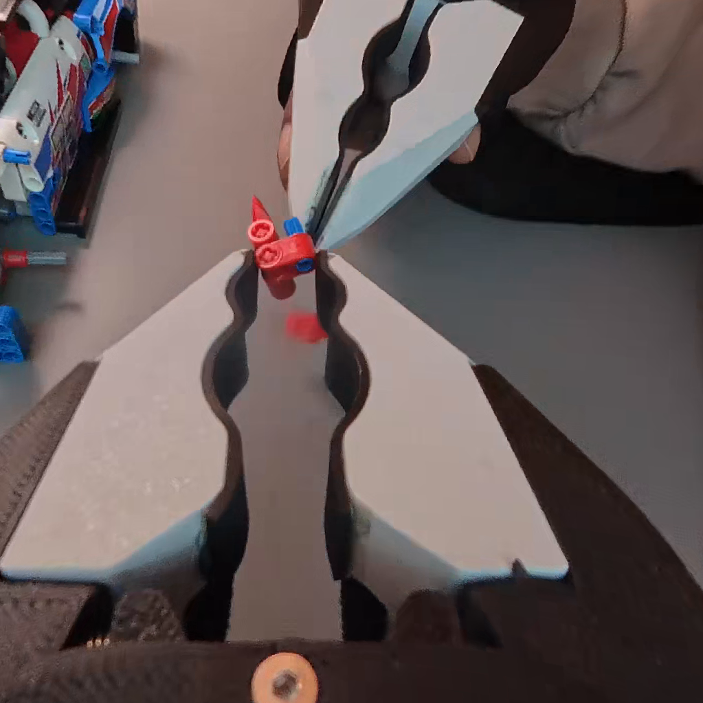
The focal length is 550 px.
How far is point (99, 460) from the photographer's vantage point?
75 mm

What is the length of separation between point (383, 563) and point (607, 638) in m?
0.024

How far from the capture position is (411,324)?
10.7 cm

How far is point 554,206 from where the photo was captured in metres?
0.290

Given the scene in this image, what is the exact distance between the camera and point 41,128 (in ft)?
0.652

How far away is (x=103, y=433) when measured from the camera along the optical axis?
7.9cm

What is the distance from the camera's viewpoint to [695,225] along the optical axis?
0.323 metres

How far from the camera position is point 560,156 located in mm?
304

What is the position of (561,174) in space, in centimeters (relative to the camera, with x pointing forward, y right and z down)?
(29.4, 10.6, -9.2)

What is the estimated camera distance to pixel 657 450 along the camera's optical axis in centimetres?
23.1

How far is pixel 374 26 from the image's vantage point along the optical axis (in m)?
0.166

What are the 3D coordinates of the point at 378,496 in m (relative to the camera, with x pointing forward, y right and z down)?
(0.075, 0.003, 0.019)

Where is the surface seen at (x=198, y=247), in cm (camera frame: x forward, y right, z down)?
(23.6, -6.9, -4.6)
